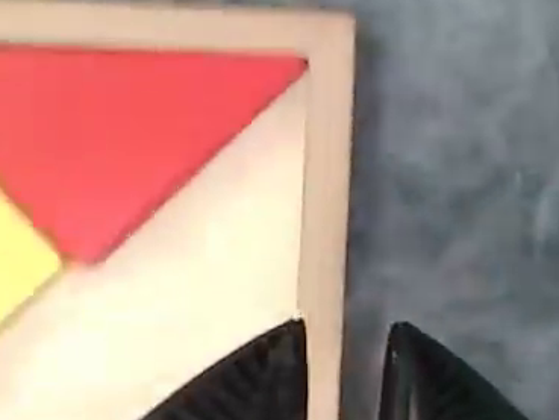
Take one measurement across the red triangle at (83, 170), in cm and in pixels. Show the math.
True size ≈ 4.6 cm
Opposite edges: (80, 259), (88, 50)
Apparent size = √((88 - 80)² + (259 - 50)²) = 209 px
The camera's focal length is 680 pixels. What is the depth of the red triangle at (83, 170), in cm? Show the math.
Distance from the camera = focal length × true size / apparent size = 680 × 4.6 / 209 = 15.0 cm
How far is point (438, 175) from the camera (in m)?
0.166
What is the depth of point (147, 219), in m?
0.159
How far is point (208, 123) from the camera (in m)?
0.153
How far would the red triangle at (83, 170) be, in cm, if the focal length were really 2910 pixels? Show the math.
Distance from the camera = focal length × true size / apparent size = 2910 × 4.6 / 209 = 64.0 cm
